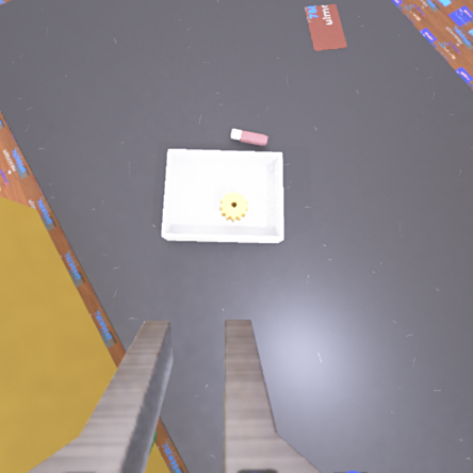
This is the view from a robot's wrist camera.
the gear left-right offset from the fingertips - right: 18 mm
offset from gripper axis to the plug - right: 42 mm, up: 75 mm
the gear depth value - 359 mm
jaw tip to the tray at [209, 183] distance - 312 mm
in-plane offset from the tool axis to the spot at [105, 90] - left: 176 mm, up: 147 mm
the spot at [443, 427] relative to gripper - right: 271 mm, down: 268 mm, forward: 183 mm
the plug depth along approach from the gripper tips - 334 mm
